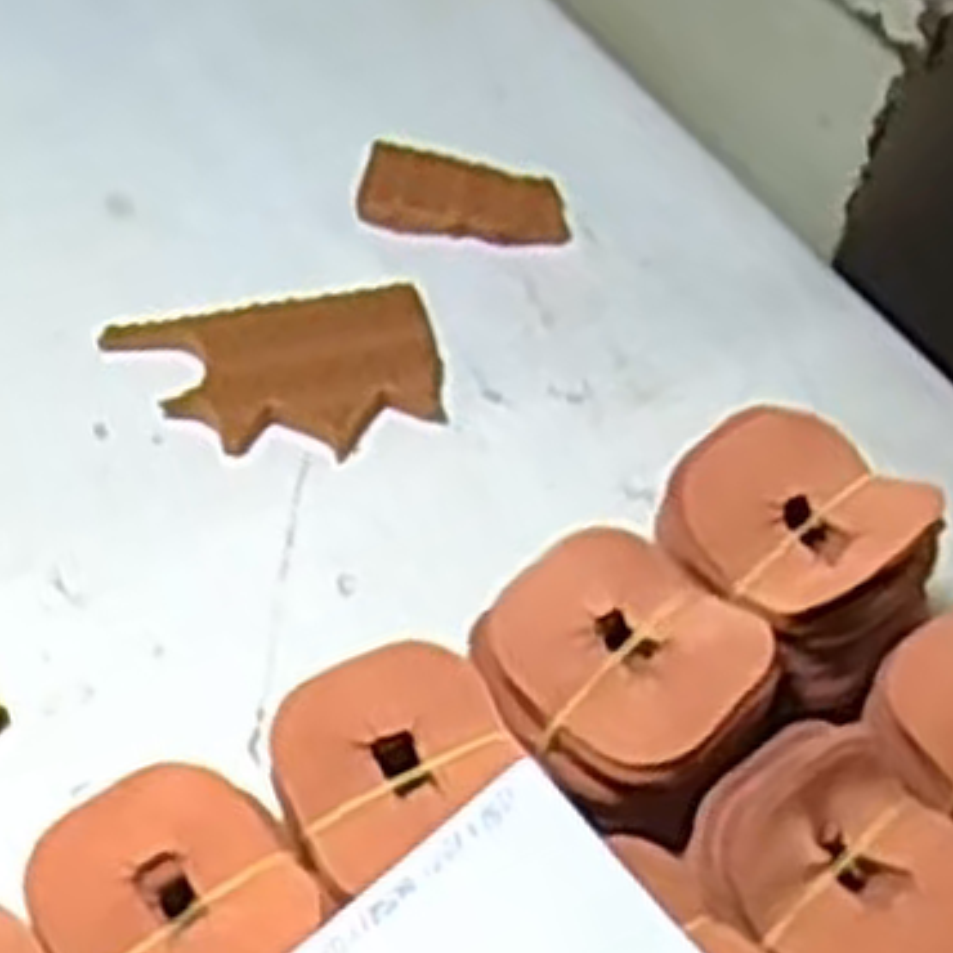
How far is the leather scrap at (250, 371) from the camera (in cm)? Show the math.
Opposite edges: (100, 350), (425, 305)
Physical size ≈ 11.4 cm
Size in the image = √((425 - 100)² + (350 - 305)²) = 328 px
Focal length ≈ 1930 px
Depth = focal length × physical size / size in the image = 1930 × 11.4 / 328 = 67.1 cm
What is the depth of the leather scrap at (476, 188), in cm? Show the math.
Opposite edges: (358, 183), (571, 231)
Physical size ≈ 8.1 cm
Size in the image = √((571 - 358)² + (231 - 183)²) = 218 px
Depth = focal length × physical size / size in the image = 1930 × 8.1 / 218 = 71.7 cm
